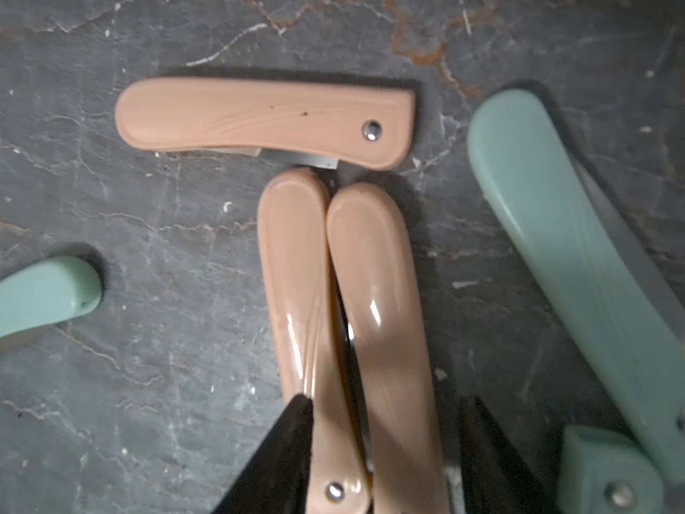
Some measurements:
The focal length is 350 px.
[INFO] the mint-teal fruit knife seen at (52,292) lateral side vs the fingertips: Left
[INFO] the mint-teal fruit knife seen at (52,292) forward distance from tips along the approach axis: 1.5 inches
